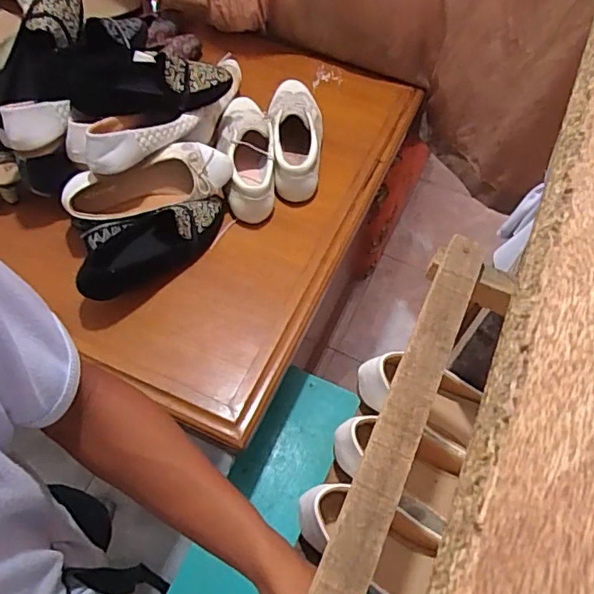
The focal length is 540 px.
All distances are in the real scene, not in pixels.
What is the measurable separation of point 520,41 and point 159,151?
1.909ft

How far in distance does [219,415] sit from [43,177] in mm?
450

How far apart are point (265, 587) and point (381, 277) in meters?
1.397

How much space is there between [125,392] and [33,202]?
1.653 ft

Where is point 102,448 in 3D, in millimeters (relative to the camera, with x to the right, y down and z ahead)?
(-151, 118, 418)

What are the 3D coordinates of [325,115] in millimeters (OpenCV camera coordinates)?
(54, -344, 1015)

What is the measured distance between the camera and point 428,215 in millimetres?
1891

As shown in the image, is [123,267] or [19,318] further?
[123,267]

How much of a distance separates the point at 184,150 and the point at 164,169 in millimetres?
42

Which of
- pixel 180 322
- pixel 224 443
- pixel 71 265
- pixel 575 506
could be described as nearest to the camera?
pixel 575 506

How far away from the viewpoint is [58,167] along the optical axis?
0.802 m

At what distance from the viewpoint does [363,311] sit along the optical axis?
1679 millimetres

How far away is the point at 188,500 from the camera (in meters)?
0.421

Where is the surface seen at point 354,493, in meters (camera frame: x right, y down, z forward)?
(0.036, 0.124, 0.339)

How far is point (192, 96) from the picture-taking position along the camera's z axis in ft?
2.620

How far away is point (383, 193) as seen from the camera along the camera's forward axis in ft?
4.357

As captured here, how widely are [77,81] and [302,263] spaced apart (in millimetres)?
399

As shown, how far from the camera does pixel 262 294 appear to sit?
0.770 metres

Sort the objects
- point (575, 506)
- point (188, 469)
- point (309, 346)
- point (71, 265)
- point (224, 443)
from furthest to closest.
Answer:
point (309, 346)
point (71, 265)
point (224, 443)
point (188, 469)
point (575, 506)

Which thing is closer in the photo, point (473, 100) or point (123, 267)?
point (123, 267)

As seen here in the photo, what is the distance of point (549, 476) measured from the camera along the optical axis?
99mm

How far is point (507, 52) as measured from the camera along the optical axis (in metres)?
0.868

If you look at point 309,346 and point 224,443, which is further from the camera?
point 309,346
